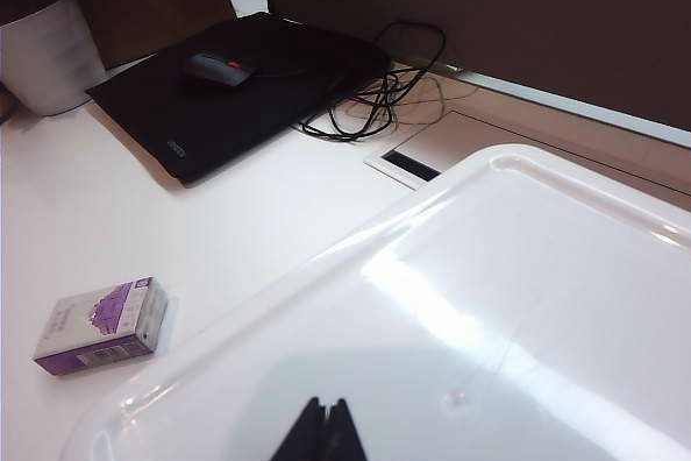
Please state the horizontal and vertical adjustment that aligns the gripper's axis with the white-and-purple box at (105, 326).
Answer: Left by 18.1 cm and down by 17.2 cm
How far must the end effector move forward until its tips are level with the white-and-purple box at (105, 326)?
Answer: 20.2 cm
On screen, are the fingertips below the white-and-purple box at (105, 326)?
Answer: Yes
